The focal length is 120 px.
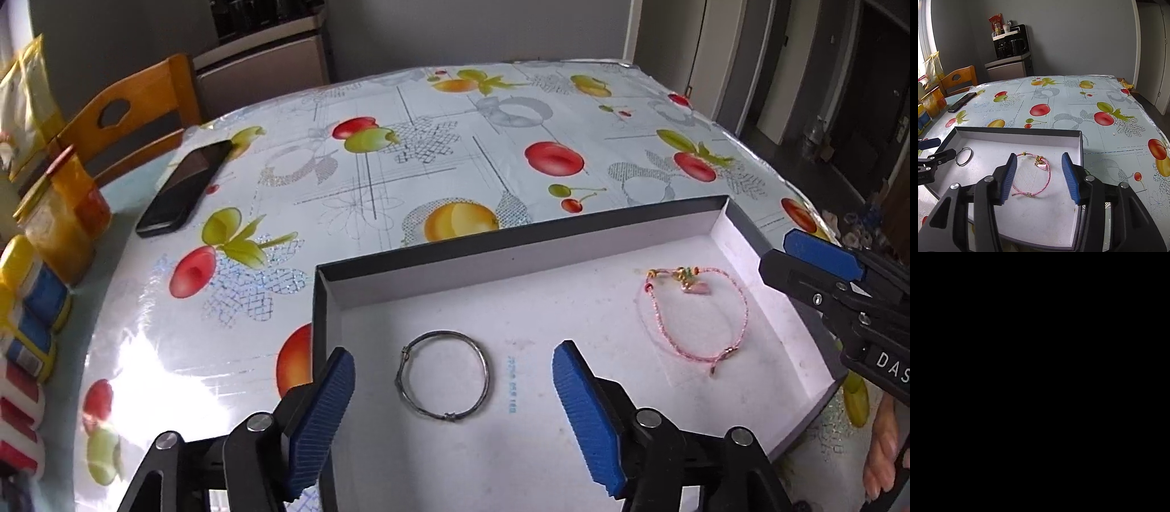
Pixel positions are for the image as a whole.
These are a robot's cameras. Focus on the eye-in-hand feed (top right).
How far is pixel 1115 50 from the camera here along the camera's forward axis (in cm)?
96.3

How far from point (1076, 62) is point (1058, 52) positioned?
222mm

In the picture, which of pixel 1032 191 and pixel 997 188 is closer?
pixel 997 188

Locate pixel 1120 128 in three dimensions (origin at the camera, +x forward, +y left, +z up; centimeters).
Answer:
(22.9, -17.1, -0.5)

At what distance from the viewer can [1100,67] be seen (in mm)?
1138

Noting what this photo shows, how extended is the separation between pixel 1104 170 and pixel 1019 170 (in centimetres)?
14.0

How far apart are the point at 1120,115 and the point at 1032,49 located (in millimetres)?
1232

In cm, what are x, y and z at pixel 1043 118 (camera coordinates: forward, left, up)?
(28.7, 0.2, 1.7)

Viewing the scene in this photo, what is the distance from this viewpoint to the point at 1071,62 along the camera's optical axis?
3.825 feet

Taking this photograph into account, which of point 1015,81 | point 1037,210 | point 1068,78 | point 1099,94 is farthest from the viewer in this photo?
point 1015,81

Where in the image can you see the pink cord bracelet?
[1032, 177]

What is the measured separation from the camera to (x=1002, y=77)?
40.19 inches

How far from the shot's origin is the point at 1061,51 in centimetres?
109.8

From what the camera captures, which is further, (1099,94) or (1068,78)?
(1068,78)

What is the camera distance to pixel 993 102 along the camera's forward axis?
397 mm

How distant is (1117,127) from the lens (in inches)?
9.18

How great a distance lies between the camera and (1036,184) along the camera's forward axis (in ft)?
0.538

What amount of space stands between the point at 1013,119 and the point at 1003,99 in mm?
138
